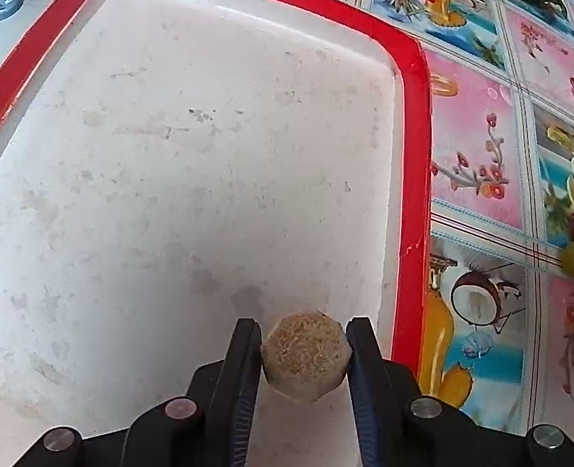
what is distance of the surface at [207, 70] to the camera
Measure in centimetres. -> roughly 20.2 cm
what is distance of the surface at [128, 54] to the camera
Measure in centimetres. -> roughly 19.3 cm
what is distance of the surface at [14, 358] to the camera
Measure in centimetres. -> roughly 13.0 cm
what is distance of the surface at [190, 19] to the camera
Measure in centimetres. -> roughly 21.3 cm
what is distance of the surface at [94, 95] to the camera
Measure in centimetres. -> roughly 18.0 cm
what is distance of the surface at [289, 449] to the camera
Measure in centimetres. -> roughly 14.7 cm
